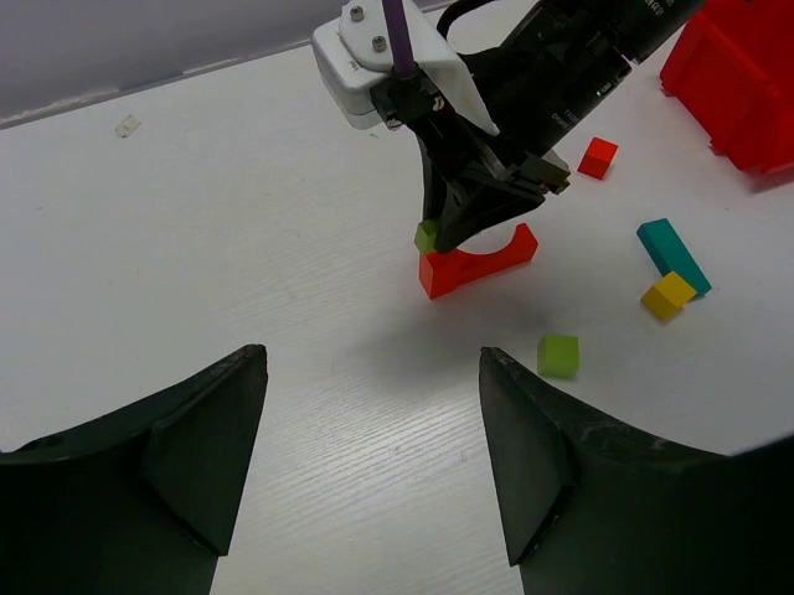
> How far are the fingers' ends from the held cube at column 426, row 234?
Around 19.8 cm to the held cube at column 426, row 234.
